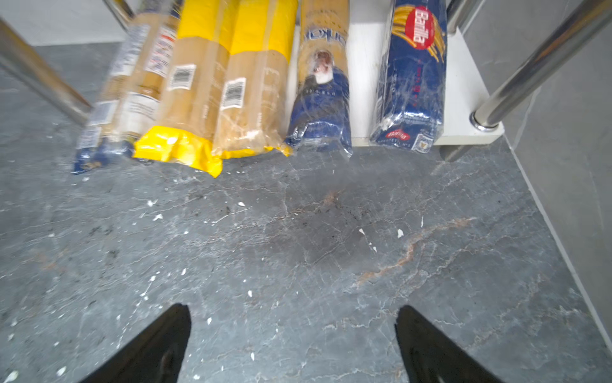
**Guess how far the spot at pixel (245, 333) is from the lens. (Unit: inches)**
9.0 inches

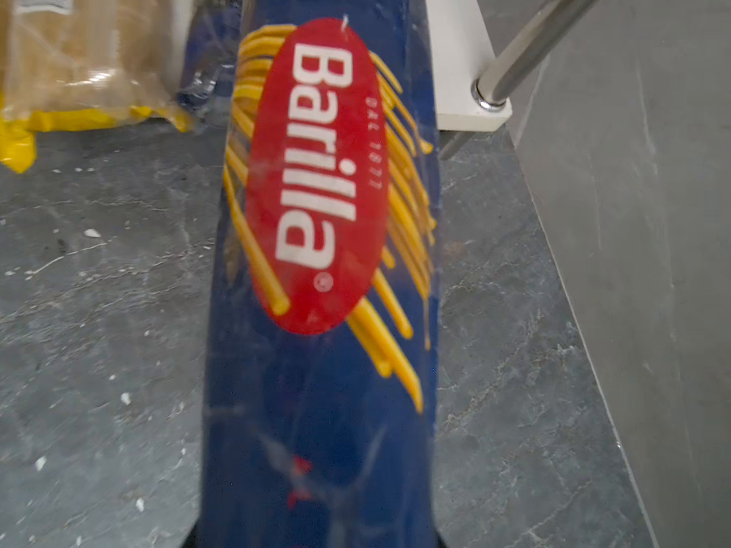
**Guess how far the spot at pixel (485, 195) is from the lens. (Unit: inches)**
14.0 inches

